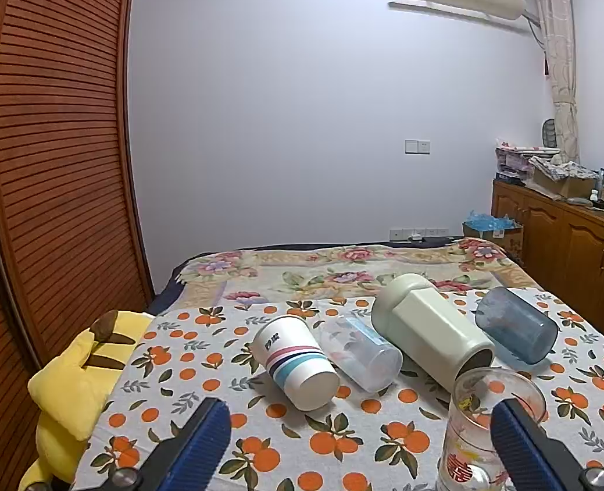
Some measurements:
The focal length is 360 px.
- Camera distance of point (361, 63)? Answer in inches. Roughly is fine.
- Around 80 in.
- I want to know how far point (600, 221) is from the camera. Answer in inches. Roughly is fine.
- Around 49 in.
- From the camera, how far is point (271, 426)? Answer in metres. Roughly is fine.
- The depth is 0.31 m.
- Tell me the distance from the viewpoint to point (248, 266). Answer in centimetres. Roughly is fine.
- I'd estimate 139 cm.
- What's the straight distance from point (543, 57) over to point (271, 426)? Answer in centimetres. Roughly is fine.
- They're about 294 cm apart.
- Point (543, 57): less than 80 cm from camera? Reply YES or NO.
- NO
